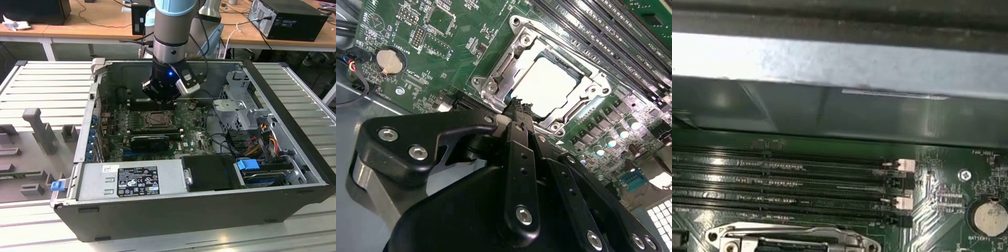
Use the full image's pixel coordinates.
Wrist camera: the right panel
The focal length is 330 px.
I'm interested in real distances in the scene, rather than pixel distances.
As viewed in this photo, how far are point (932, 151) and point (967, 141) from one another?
0.072 ft

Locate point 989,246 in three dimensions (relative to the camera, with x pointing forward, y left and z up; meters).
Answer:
(0.199, -0.087, -0.071)

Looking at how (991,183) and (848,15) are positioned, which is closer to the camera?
(848,15)

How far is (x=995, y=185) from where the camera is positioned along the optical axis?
0.204m

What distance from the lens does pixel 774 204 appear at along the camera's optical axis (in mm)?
185

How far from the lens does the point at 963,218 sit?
19.9 cm

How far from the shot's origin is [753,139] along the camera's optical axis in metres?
0.191

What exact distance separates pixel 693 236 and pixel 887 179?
118 mm

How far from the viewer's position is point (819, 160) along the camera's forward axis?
19.3 cm

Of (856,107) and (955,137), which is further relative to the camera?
(955,137)

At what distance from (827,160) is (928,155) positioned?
61mm

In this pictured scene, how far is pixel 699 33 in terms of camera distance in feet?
0.153

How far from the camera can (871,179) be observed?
19.3 centimetres

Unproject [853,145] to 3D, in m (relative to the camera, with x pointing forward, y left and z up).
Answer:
(0.196, -0.008, -0.012)

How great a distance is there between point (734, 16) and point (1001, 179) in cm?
19.9

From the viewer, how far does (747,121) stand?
170 millimetres

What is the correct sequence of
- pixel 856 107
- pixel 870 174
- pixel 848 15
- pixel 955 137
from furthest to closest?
pixel 870 174 > pixel 955 137 > pixel 856 107 > pixel 848 15
